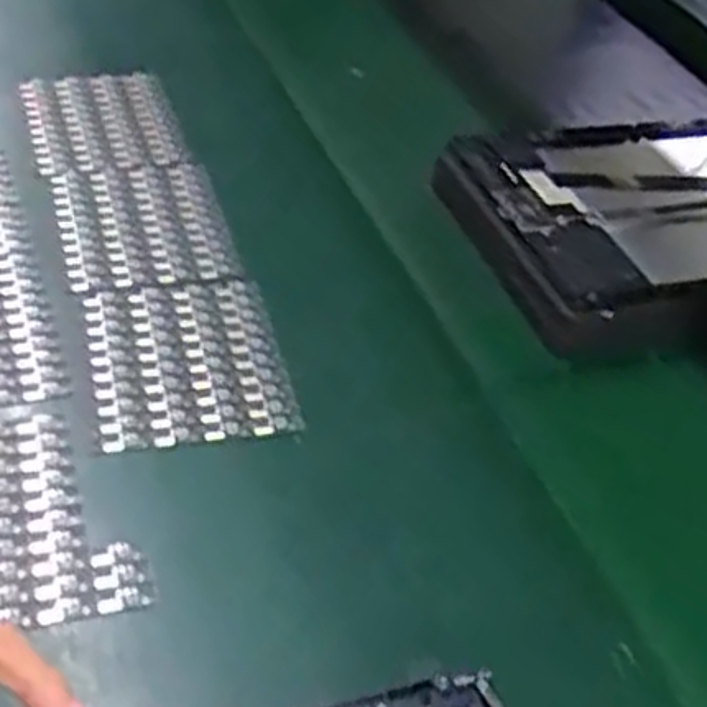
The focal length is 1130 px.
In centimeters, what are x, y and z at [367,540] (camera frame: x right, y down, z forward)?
(0.5, 7.0, 42.8)

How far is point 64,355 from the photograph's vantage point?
47.2 centimetres

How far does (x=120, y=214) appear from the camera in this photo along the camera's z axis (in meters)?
0.56

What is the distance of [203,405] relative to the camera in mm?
460

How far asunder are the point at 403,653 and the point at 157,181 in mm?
293

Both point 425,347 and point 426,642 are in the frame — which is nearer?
point 426,642

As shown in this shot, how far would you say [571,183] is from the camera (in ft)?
1.98

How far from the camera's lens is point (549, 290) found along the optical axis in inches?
20.43

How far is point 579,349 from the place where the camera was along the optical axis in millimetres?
517

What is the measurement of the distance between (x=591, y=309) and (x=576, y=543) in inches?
4.76

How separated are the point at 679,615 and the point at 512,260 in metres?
0.20

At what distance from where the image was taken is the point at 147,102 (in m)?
0.63

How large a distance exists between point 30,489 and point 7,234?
16.1 centimetres

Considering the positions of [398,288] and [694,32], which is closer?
[398,288]

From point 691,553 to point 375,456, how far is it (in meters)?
0.13

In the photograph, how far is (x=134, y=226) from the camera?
1.802ft

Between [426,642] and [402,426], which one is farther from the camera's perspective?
[402,426]

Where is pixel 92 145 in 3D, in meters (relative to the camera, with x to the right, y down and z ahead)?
(-0.139, -0.111, 0.599)

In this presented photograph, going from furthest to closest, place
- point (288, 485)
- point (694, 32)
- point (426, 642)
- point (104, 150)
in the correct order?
point (694, 32) > point (104, 150) > point (288, 485) > point (426, 642)

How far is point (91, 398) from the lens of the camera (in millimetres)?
455

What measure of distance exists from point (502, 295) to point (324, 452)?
0.14 m

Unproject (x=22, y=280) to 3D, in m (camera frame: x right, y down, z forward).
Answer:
(-0.149, -0.033, 0.506)

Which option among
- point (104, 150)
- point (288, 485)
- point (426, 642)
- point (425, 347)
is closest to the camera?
point (426, 642)
